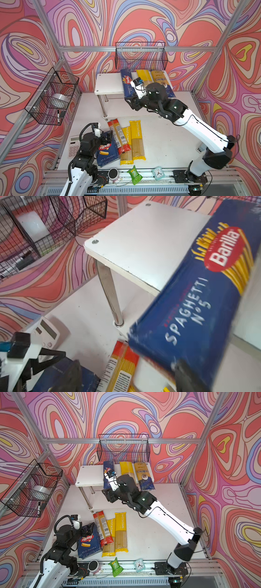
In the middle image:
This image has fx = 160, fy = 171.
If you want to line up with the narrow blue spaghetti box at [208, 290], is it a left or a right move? right
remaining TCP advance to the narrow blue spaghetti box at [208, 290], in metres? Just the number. 0.063
